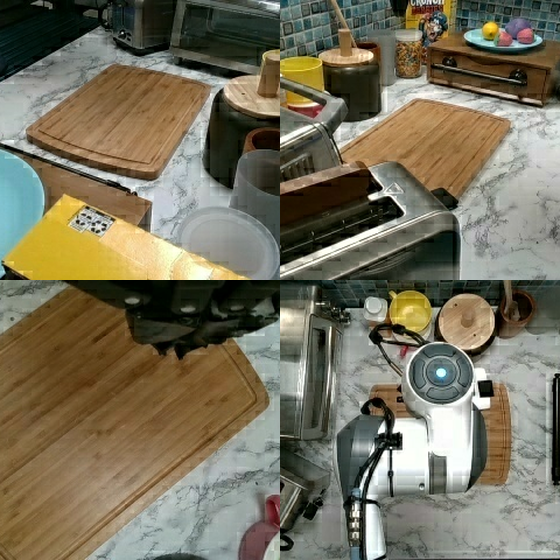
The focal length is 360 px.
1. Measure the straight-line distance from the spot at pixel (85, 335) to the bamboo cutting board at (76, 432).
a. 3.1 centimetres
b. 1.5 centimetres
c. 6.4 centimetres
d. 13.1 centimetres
d
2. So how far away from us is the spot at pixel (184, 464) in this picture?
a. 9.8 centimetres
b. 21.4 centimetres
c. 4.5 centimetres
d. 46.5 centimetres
d
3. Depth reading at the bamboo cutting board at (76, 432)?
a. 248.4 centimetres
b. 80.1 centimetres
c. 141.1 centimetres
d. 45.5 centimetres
d
